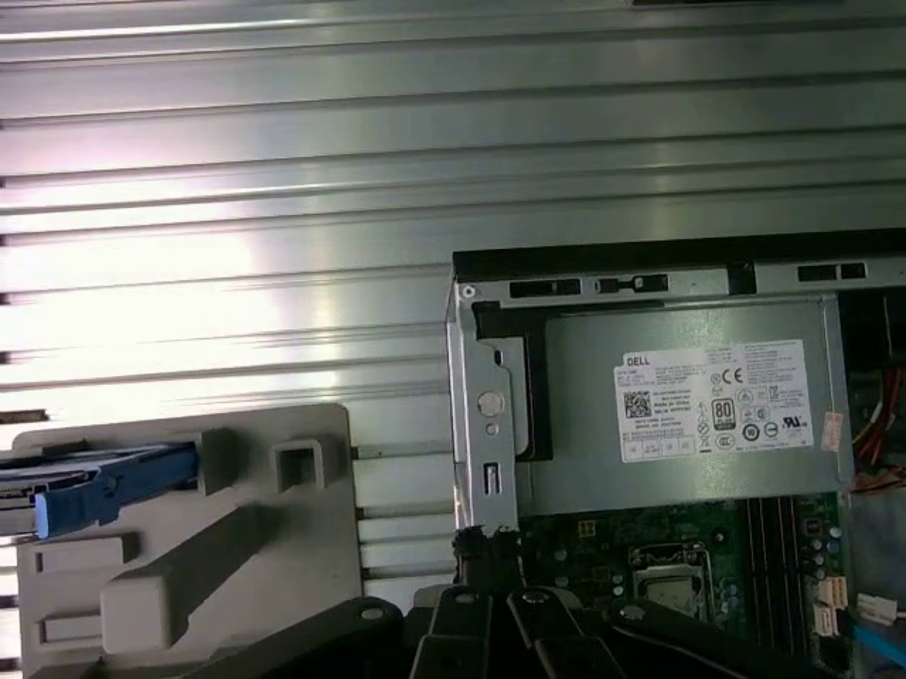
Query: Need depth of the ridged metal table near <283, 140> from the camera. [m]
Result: 0.381 m, roughly.
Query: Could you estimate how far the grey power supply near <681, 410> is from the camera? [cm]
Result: Around 21.8 cm.
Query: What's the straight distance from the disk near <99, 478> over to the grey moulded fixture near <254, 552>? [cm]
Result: Close to 13.9 cm.
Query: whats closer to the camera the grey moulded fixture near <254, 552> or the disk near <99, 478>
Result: The nearer one is the disk.
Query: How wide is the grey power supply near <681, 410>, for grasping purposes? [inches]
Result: Close to 3.1 in.
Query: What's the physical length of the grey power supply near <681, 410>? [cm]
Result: Roughly 11.8 cm at its longest.
